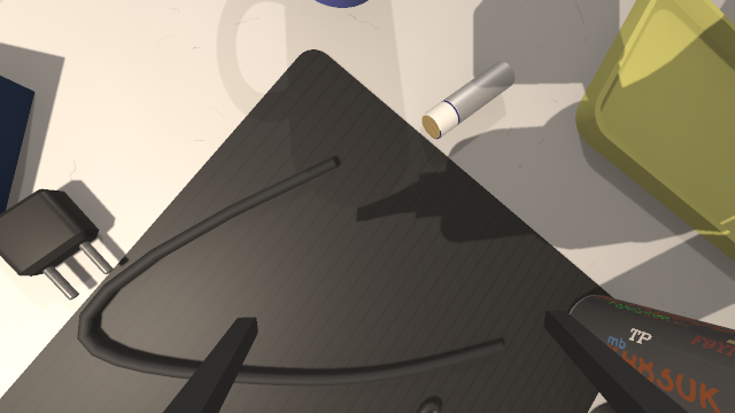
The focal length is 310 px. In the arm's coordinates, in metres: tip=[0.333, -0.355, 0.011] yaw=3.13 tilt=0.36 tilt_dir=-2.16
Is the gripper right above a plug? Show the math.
Plug: at (47, 236)
Where the gripper would land: (354, 271)
Gap right in the image ≈ -0.149 m
Gap up in the image ≈ 0.027 m
Image right, in the arm's axes = (cos(yaw), sin(yaw)) = (cos(3.13), sin(3.13)) = (-1.000, 0.012)
Image up, in the arm's axes = (-sin(yaw), cos(yaw)) = (-0.012, -1.000)
Move = gap right × image right + gap up × image up = -0.149 × (-1.000, 0.012) + 0.027 × (-0.012, -1.000) = (0.149, -0.029) m
New position = tip + move = (0.333, -0.355) + (0.149, -0.029) = (0.482, -0.384) m
Length of the move = √(0.149² + (-0.029)²) = 0.152 m
Lined up (within 0.02 m)? 0.152 ≥ 0.02, so no
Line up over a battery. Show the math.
Battery: at (467, 100)
Where the gripper would land: (354, 271)
Gap right in the image ≈ 0.070 m
Gap up in the image ≈ 0.105 m
Image right, in the arm's axes = (cos(yaw), sin(yaw)) = (cos(3.13), sin(3.13)) = (-1.000, 0.012)
Image up, in the arm's axes = (-sin(yaw), cos(yaw)) = (-0.012, -1.000)
Move = gap right × image right + gap up × image up = 0.070 × (-1.000, 0.012) + 0.105 × (-0.012, -1.000) = (-0.071, -0.104) m
New position = tip + move = (0.333, -0.355) + (-0.071, -0.104) = (0.262, -0.459) m
Length of the move = √((-0.071)² + (-0.104)²) = 0.126 m
Lined up to begin with (within 0.02 m)? 0.126 ≥ 0.02, so no
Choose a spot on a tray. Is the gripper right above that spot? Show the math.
Tray: at (671, 111)
Where the gripper would land: (354, 271)
Gap right in the image ≈ 0.253 m
Gap up in the image ≈ 0.112 m
Image right, in the arm's axes = (cos(yaw), sin(yaw)) = (cos(3.13), sin(3.13)) = (-1.000, 0.012)
Image up, in the arm's axes = (-sin(yaw), cos(yaw)) = (-0.012, -1.000)
Move = gap right × image right + gap up × image up = 0.253 × (-1.000, 0.012) + 0.112 × (-0.012, -1.000) = (-0.254, -0.109) m
New position = tip + move = (0.333, -0.355) + (-0.254, -0.109) = (0.079, -0.464) m
Length of the move = √((-0.254)² + (-0.109)²) = 0.276 m
Lined up (within 0.02 m)? 0.276 ≥ 0.02, so no
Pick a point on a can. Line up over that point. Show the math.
Can: at (667, 350)
Where the gripper would land: (354, 271)
Gap right in the image ≈ 0.149 m
Gap up in the image ≈ -0.036 m
Image right, in the arm's axes = (cos(yaw), sin(yaw)) = (cos(3.13), sin(3.13)) = (-1.000, 0.012)
Image up, in the arm's axes = (-sin(yaw), cos(yaw)) = (-0.012, -1.000)
Move = gap right × image right + gap up × image up = 0.149 × (-1.000, 0.012) + (-0.036) × (-0.012, -1.000) = (-0.149, 0.038) m
New position = tip + move = (0.333, -0.355) + (-0.149, 0.038) = (0.184, -0.317) m
Length of the move = √((-0.149)² + 0.038²) = 0.154 m
Lined up to begin with (within 0.02 m)? 0.154 ≥ 0.02, so no
